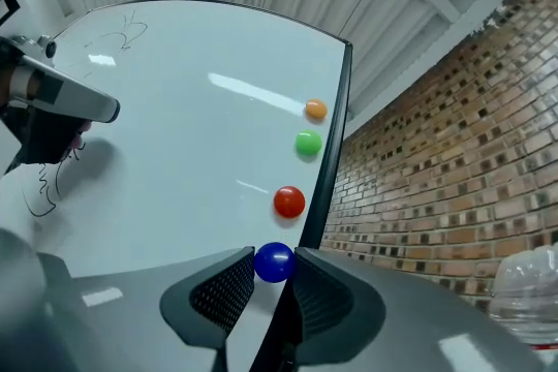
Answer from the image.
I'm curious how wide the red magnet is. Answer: 29 mm.
